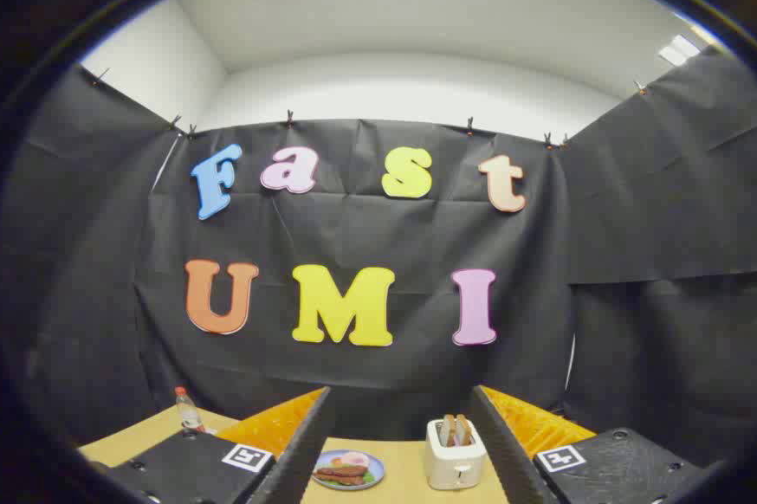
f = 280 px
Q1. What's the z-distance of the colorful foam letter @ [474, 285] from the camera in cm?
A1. Maybe 97 centimeters.

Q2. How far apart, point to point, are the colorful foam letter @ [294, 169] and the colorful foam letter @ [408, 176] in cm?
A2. 46 centimeters

